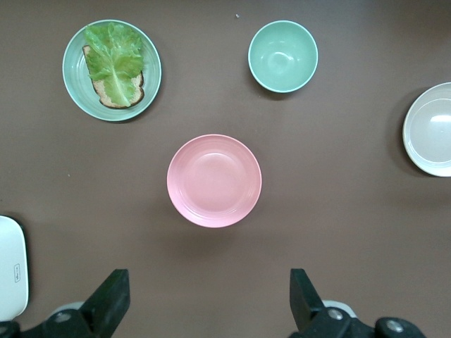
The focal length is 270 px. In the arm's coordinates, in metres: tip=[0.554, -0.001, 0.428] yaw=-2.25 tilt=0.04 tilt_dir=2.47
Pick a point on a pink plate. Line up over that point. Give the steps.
Pink plate: pixel (213, 172)
Going straight down, the gripper lands at: (223, 175)
Gap right in the picture ~ -0.020 m
Gap up in the picture ~ 0.006 m
Picture right, in the arm's axes = (cos(yaw), sin(yaw)) = (cos(-2.25), sin(-2.25)) = (-0.628, -0.778)
Picture up, in the arm's axes = (-sin(yaw), cos(yaw)) = (0.778, -0.628)
Move = gap right * picture right + gap up * picture up = -0.020 * (-0.628, -0.778) + 0.006 * (0.778, -0.628) = (0.017, 0.012) m
Target = tip + move = (0.554, -0.001) + (0.017, 0.012) = (0.571, 0.011) m
Length of the move = sqrt(0.017**2 + 0.012**2) = 0.021 m
Already lined up (within 0.02 m)? 0.021 >= 0.02, so no
